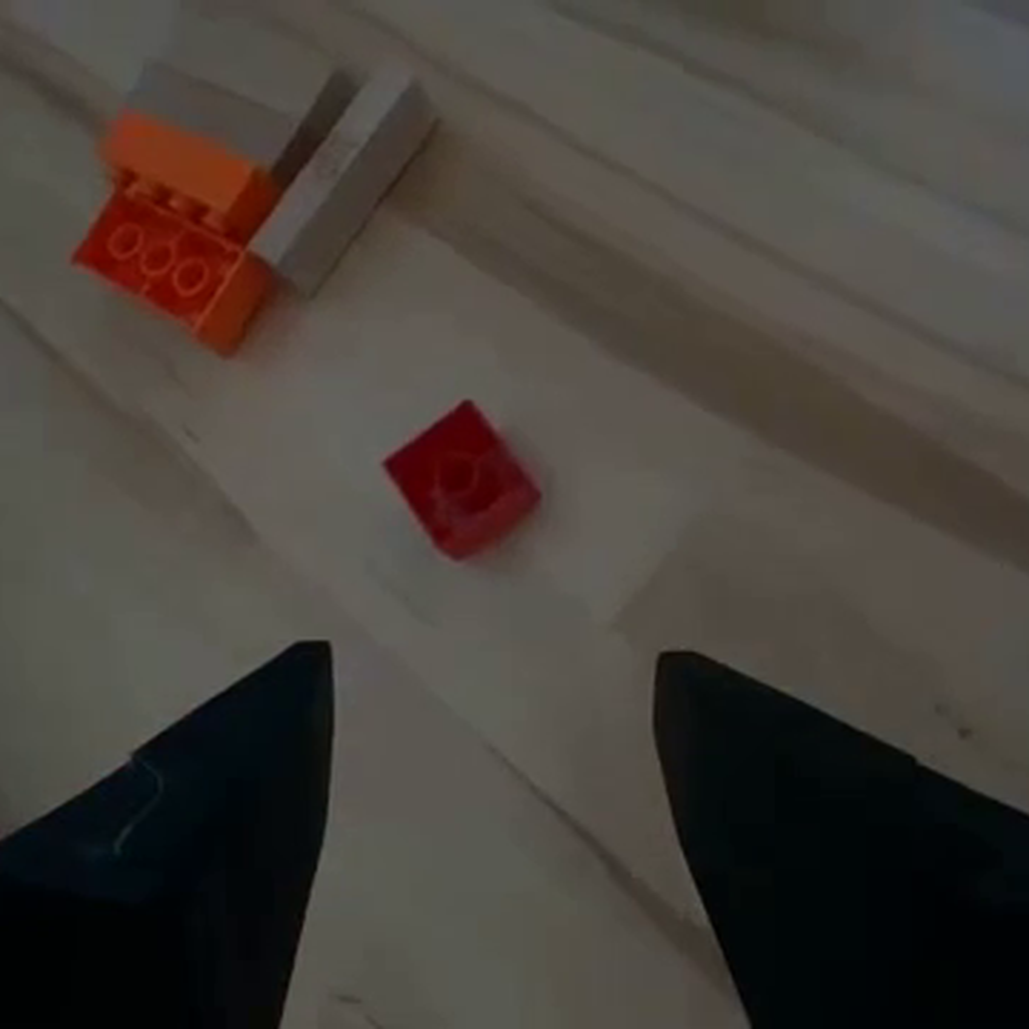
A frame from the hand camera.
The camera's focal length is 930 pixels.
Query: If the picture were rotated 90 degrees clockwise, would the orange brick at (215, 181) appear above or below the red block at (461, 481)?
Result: above
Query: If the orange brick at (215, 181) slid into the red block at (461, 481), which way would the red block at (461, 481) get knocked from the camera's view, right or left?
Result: right
